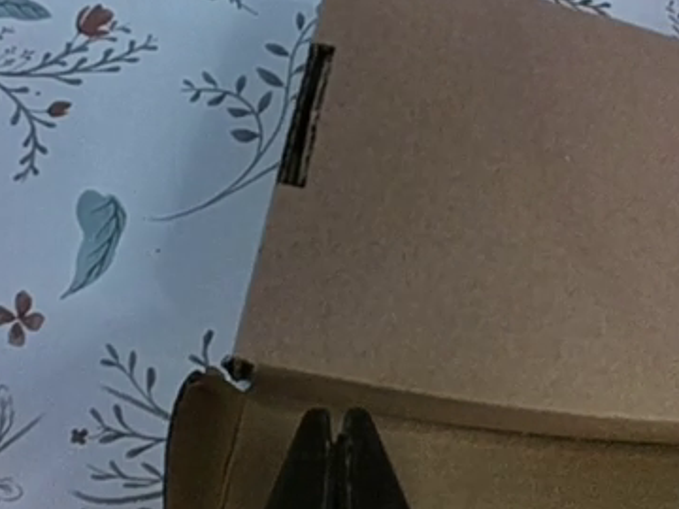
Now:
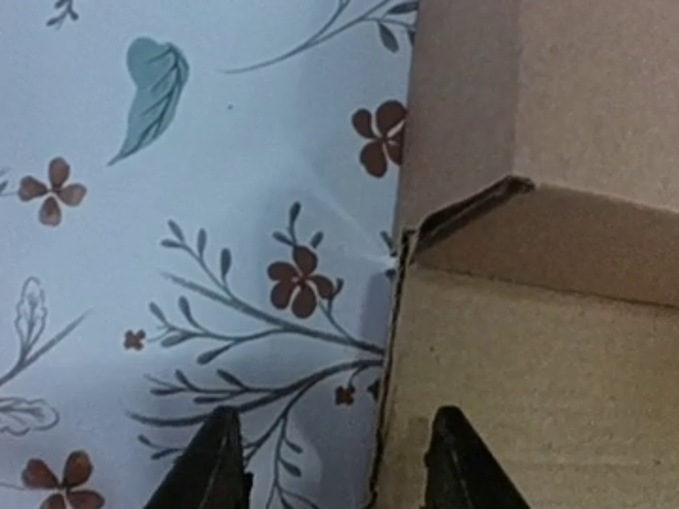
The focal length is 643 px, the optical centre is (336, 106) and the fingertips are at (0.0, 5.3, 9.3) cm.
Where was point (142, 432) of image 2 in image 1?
[83, 507]
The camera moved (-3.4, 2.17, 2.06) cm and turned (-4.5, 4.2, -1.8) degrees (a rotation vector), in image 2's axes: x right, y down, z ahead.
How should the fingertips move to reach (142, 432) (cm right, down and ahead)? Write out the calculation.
Same point in image 1: (83, 507)
Lens distortion: too large to triangulate
Estimated depth ≈ 9.8 cm
Right of the camera ≈ -3.3 cm
Down from the camera ≈ 5.6 cm
From the fingertips = (right, down, depth) - fingertips = (-3.3, 5.6, 9.8) - (0.0, 5.3, 9.3) = (-3.3, 0.3, 0.5) cm
Would closing now pinch that exact spot? maybe
